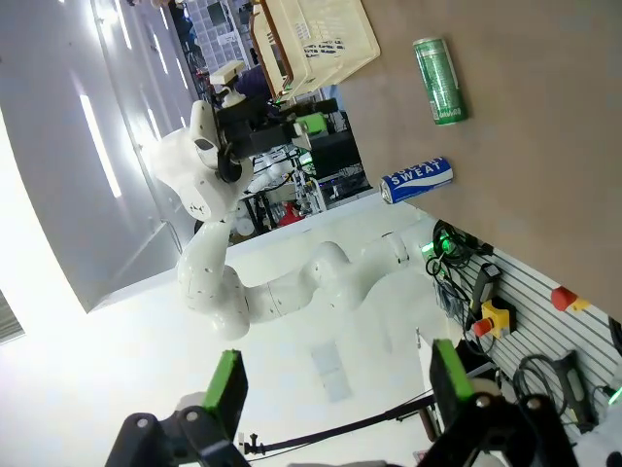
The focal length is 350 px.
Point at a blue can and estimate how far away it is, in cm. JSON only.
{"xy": [415, 179], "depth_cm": 59.9}
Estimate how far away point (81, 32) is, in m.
2.63
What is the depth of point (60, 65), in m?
2.21
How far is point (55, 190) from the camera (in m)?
1.96
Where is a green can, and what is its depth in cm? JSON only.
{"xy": [440, 80], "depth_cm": 45.4}
